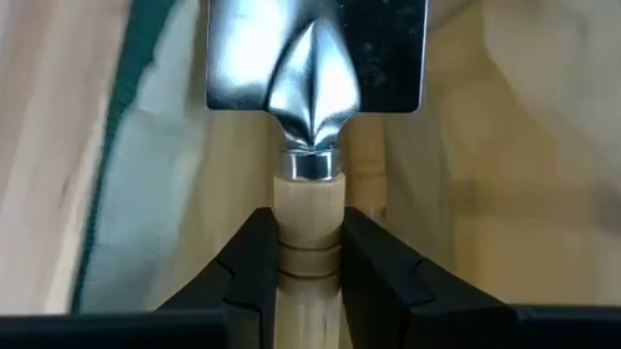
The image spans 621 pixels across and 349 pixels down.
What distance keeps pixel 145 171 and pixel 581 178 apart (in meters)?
0.225

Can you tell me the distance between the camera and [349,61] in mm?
92

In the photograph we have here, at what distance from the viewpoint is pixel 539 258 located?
8.42 inches

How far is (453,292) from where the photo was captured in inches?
2.65

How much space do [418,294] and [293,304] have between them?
0.125 feet

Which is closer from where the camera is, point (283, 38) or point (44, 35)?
point (283, 38)

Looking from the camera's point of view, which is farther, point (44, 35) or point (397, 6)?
point (44, 35)

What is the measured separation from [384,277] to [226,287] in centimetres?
2.7

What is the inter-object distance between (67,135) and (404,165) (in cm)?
18.9

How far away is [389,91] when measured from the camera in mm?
94

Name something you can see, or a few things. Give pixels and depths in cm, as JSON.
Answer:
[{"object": "silver spade", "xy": [313, 25], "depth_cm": 9.0}]

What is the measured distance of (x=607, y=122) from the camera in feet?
0.692

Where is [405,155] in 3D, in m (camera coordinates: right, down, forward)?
(0.048, -0.010, 0.213)

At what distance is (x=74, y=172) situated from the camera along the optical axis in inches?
8.73

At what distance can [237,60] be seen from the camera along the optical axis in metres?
0.091

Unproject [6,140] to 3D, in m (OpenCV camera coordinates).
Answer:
(-0.179, -0.020, 0.223)

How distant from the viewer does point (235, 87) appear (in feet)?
0.302
